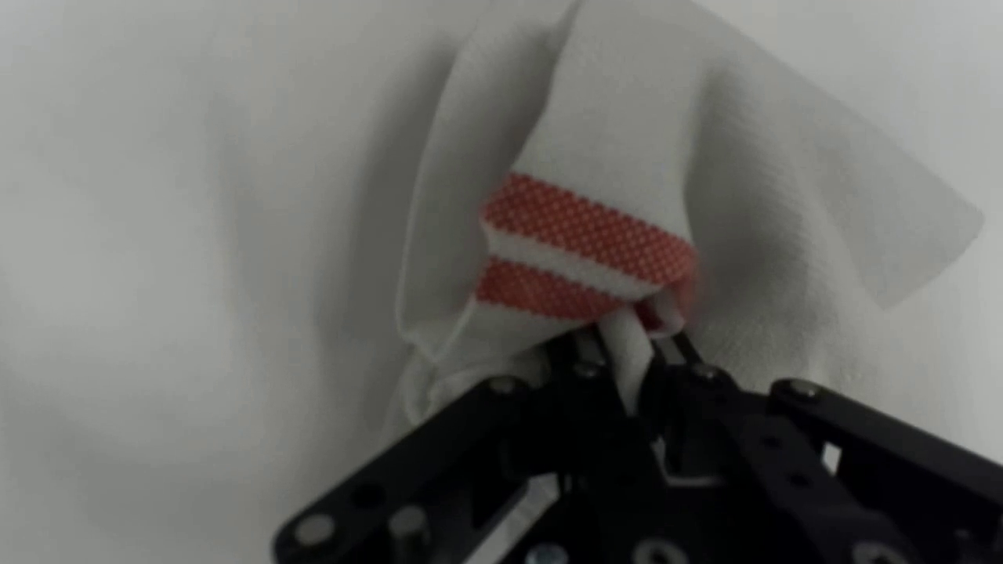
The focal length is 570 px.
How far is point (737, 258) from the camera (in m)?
0.155
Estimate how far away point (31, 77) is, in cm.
14.8
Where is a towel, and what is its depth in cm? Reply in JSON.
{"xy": [660, 193], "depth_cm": 13.7}
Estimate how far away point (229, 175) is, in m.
0.158
